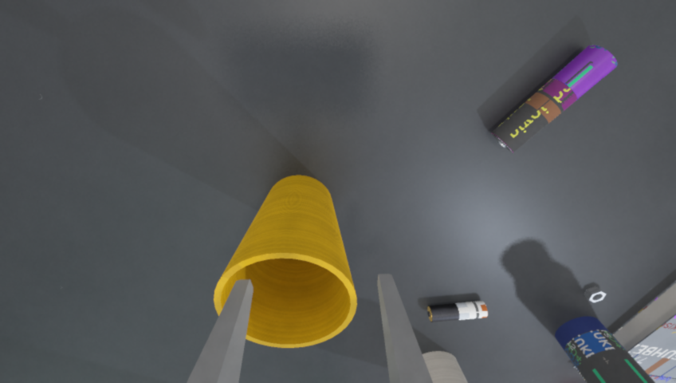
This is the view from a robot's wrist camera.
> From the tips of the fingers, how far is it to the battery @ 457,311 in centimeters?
19 centimeters.
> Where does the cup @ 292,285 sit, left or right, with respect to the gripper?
Left.
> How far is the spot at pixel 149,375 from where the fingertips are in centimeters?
32 centimeters.
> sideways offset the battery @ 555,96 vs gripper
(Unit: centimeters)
Right 13 centimeters.
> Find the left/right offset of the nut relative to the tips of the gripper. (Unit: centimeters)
Right 24 centimeters.
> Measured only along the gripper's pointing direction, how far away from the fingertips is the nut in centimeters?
7 centimeters.
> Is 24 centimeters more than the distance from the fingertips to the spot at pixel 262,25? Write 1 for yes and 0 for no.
1
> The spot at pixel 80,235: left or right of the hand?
Left.
